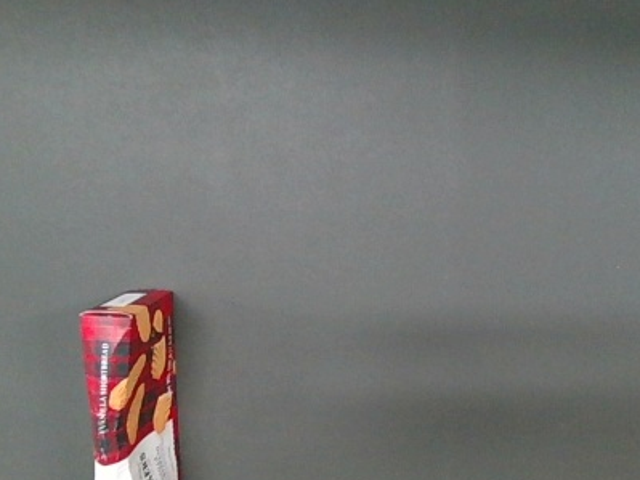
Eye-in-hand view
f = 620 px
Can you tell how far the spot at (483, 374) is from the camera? 54.0 cm
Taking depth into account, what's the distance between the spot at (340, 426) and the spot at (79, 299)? 25.5 cm
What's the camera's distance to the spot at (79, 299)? 54.8 cm
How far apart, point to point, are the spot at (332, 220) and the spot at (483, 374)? 19.1 cm
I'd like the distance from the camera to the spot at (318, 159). 53.4 cm
